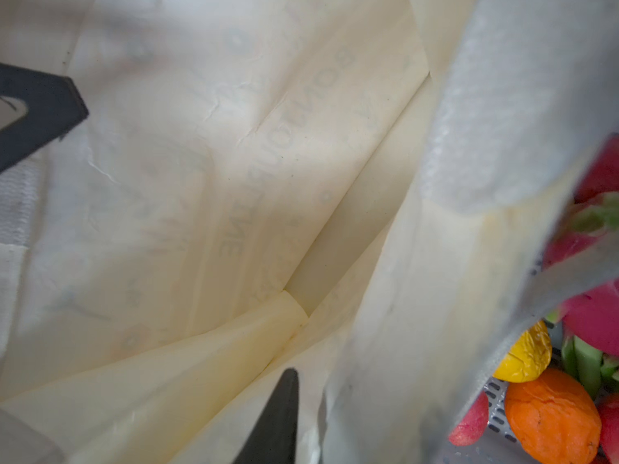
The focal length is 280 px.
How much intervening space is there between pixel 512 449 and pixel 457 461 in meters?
0.066

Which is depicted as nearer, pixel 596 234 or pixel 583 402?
pixel 596 234

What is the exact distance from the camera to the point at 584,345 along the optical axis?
0.746 ft

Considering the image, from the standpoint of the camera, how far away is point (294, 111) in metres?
0.217

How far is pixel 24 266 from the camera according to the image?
0.152m

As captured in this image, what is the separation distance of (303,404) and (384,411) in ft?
0.081

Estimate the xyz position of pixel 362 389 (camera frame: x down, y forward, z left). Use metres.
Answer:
(0.040, 0.075, -0.015)

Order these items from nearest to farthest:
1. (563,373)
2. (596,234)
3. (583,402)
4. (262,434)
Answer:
(262,434) → (596,234) → (583,402) → (563,373)

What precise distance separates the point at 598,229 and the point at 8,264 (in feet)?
1.076

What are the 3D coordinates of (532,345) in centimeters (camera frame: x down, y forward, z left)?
(8.4, 20.7, -17.5)

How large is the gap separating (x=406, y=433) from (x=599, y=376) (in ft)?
0.968

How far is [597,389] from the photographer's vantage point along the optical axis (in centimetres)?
22.9

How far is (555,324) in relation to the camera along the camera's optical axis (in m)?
0.243

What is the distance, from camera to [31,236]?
15.0 cm

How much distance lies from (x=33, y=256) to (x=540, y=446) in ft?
1.196

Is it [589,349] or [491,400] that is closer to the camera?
[589,349]

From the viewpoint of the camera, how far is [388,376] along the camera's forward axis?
0.250 ft

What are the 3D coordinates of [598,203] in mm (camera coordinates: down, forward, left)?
(-17, 166, -187)

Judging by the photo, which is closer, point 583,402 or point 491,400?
point 583,402

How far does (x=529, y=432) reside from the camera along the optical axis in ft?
0.710

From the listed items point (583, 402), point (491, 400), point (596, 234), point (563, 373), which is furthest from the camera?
point (491, 400)

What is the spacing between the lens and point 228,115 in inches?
8.15

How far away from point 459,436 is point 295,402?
0.761ft
